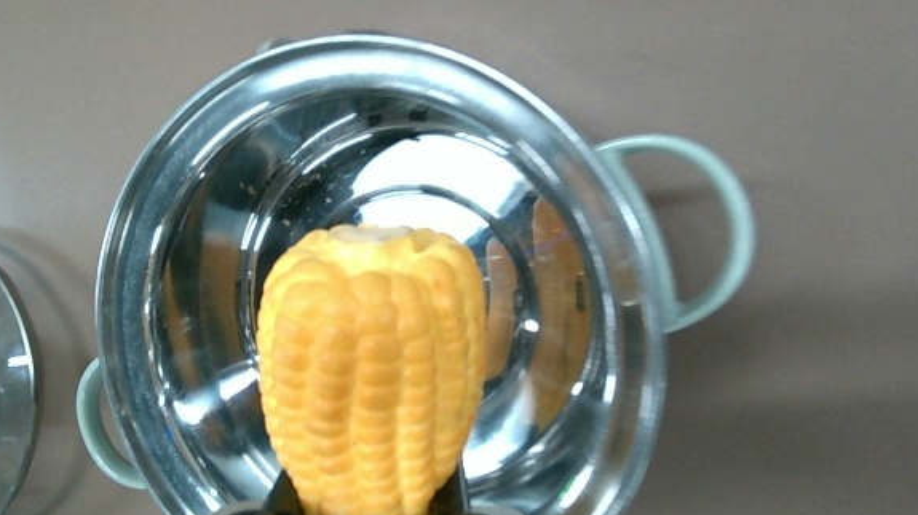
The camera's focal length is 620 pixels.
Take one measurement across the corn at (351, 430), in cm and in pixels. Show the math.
Physical size ≈ 4.3 cm
Edge pixels: (267, 430), (471, 430)
Apparent size = 471 − 267 = 204 px
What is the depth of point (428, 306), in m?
0.121
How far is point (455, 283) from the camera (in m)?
0.126
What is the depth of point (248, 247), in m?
0.313
